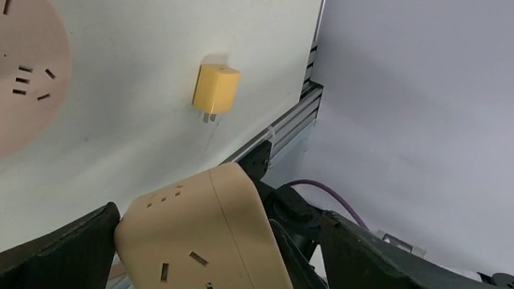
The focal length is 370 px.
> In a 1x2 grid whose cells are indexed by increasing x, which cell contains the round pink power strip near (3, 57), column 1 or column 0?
Column 0
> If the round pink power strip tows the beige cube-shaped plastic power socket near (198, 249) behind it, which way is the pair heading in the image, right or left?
Left
